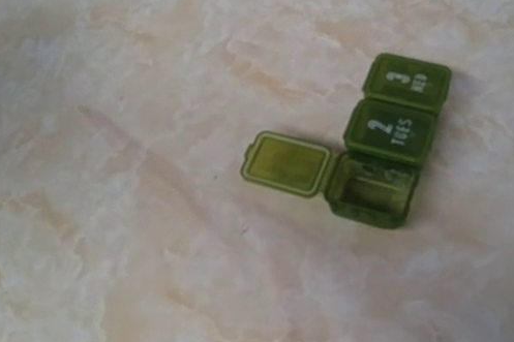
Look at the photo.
**How long is the lid at [402, 81] in mm? Reply in plain English.**
It's 40 mm long.

**How far from the camera would you say the lid at [402, 81] is in mm? Reply in plain English.**
Around 258 mm.

